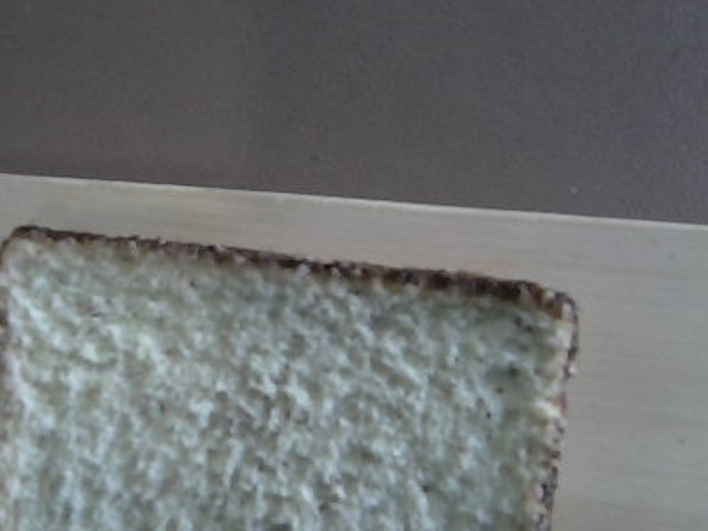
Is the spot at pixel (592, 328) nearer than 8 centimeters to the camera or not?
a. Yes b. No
b

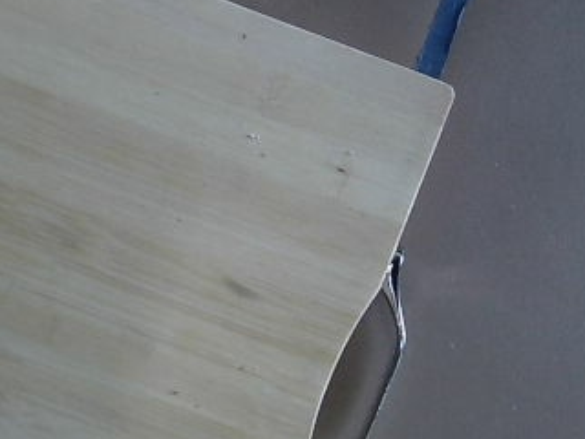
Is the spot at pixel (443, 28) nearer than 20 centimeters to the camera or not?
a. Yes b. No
b

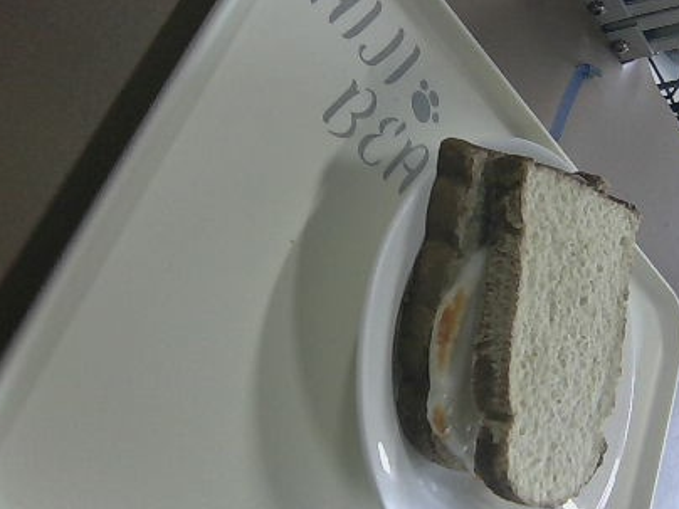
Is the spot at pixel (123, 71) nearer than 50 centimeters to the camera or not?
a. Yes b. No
a

